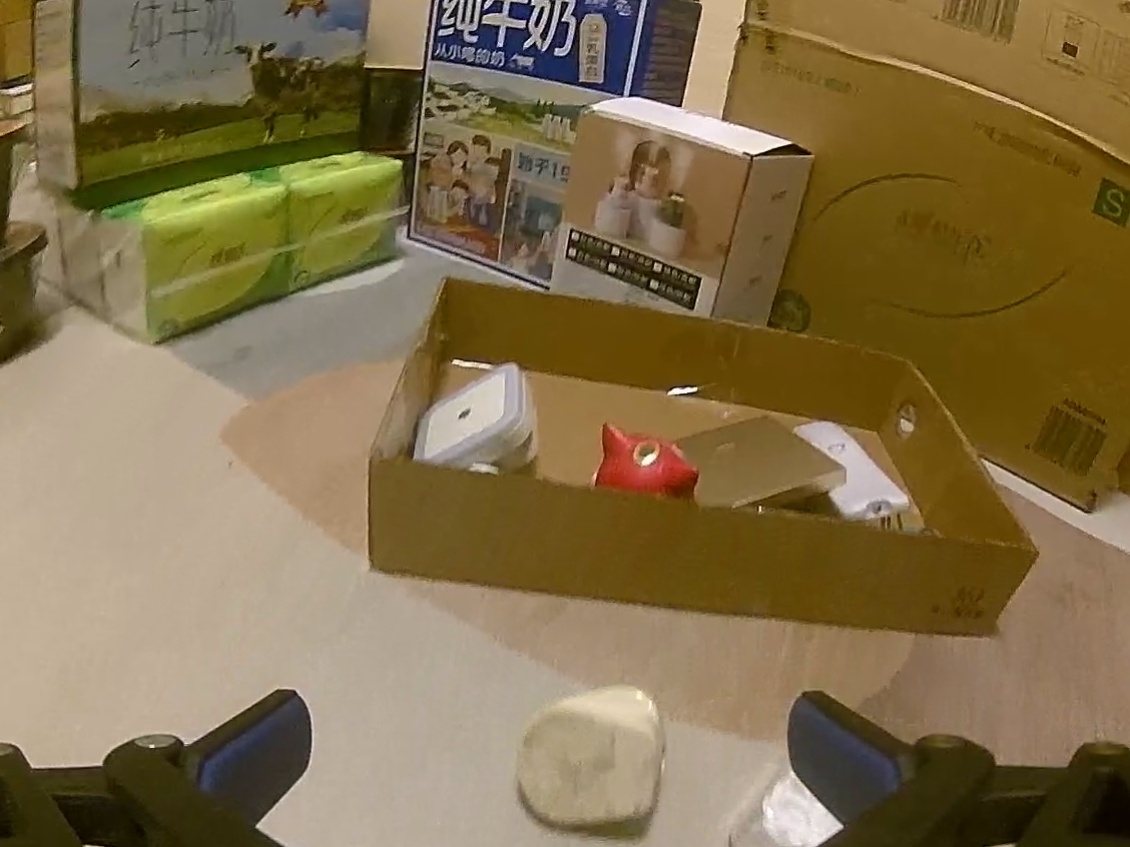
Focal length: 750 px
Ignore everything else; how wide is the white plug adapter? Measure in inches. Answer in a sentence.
A grasp on the white plug adapter requires a jaw opening of about 2.0 in.
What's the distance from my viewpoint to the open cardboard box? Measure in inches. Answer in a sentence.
The image puts the open cardboard box at a depth of 13.1 in.
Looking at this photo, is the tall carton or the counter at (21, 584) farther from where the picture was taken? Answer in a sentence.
Comparing the tall carton with the counter, the object at greater depth is the tall carton.
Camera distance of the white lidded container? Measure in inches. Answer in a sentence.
Looking through the camera, the white lidded container is about 14.7 in away.
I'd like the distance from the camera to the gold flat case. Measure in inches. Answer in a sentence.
In this image, the depth of the gold flat case is roughly 16.0 in.
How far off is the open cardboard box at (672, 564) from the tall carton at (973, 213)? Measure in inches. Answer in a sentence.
The real-world distance between the tall carton and the open cardboard box is approximately 14.7 in.
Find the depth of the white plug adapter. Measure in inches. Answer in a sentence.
The white plug adapter sits 9.6 in from the camera.
